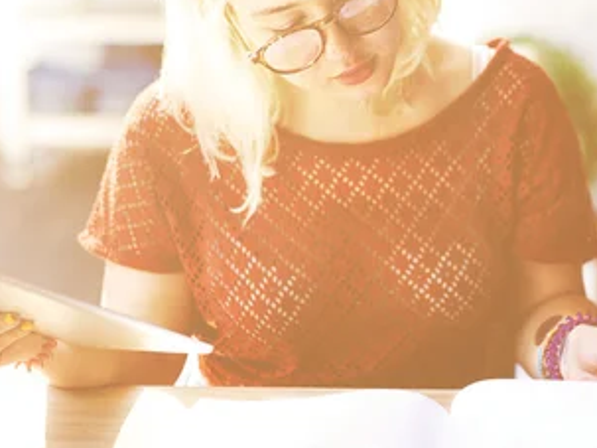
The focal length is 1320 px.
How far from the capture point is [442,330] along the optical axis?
149cm

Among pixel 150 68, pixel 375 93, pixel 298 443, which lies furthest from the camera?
pixel 150 68

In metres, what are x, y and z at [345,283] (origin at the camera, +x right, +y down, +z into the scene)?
(0.05, 0.07, 1.49)

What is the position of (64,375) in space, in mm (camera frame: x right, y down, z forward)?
(-212, 137, 1218)

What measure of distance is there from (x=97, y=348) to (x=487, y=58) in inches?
22.9

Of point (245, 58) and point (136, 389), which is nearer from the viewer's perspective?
point (136, 389)

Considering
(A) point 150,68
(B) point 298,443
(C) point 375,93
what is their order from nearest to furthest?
1. (B) point 298,443
2. (C) point 375,93
3. (A) point 150,68

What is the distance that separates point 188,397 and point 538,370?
1.31ft

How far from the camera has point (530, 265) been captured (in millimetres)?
1511

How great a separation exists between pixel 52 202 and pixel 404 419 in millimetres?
3439

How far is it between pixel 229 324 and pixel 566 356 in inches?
16.3

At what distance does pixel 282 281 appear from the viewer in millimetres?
1481

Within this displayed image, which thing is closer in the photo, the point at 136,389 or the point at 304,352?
the point at 136,389

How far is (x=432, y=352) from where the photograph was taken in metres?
1.50

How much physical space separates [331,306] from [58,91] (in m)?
3.14

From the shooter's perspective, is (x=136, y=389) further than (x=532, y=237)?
No

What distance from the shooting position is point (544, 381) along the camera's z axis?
3.64 ft

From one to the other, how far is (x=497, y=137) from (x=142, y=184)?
1.32 feet

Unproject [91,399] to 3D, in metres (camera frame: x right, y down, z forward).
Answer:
(-0.19, 0.16, 1.21)

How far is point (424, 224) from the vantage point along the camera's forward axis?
1480 mm

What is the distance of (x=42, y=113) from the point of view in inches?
177

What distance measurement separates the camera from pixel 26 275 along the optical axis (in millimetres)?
3680

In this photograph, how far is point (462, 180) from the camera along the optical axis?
148cm
